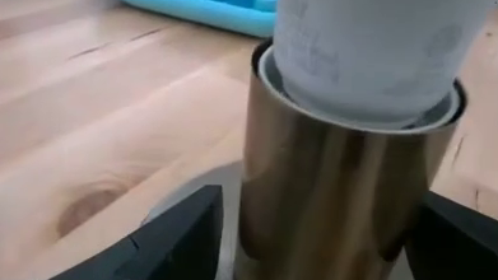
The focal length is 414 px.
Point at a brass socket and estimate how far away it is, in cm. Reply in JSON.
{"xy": [343, 221], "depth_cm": 8.2}
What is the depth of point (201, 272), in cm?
8.4
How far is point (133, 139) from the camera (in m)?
0.176
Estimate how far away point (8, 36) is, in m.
0.242
